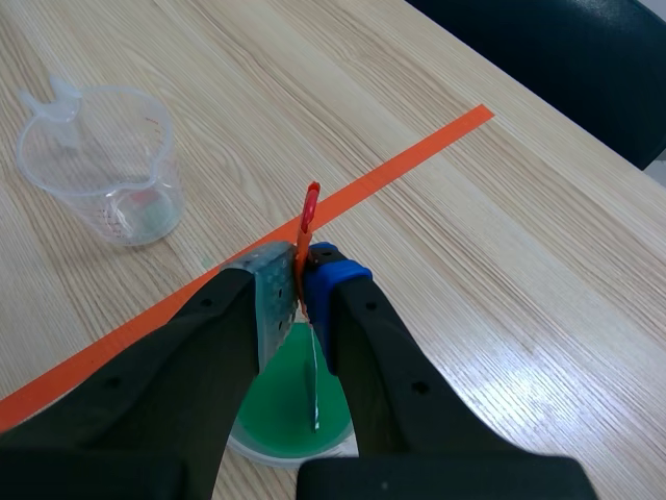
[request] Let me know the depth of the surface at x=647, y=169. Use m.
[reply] approx. 0.386 metres
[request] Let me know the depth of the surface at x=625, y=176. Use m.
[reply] approx. 0.383 metres
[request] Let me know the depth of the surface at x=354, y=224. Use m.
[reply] approx. 0.339 metres
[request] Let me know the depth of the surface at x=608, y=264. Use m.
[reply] approx. 0.337 metres
